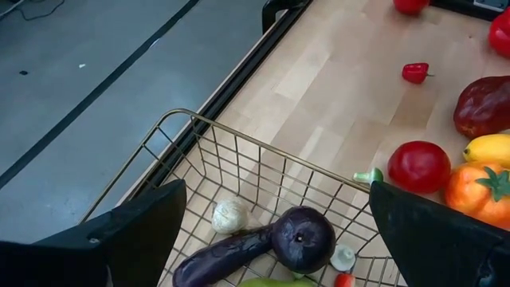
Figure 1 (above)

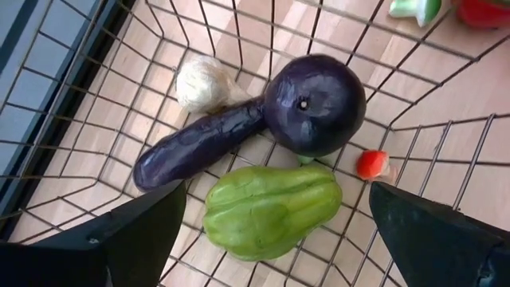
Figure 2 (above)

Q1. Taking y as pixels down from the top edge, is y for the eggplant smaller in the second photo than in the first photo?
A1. Yes

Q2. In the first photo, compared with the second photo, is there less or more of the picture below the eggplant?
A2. Less

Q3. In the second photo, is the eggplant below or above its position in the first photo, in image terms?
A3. Above

